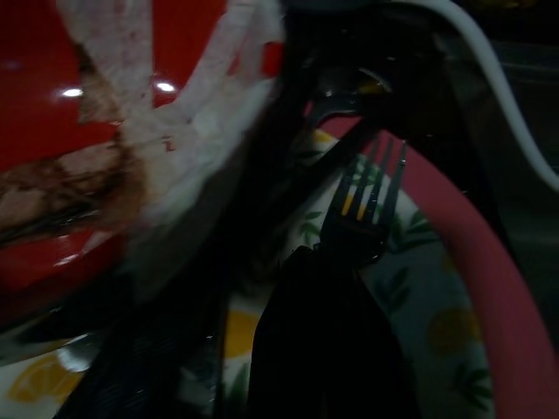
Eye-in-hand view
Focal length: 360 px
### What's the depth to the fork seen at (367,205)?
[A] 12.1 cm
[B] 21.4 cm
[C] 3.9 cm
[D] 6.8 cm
A

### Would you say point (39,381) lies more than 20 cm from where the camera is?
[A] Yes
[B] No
B

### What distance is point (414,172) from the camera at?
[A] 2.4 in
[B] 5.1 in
B

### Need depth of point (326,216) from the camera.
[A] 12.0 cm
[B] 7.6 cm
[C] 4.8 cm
A

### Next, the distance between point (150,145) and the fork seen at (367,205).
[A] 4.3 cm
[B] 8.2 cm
B

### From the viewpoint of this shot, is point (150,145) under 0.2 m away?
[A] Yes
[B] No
A

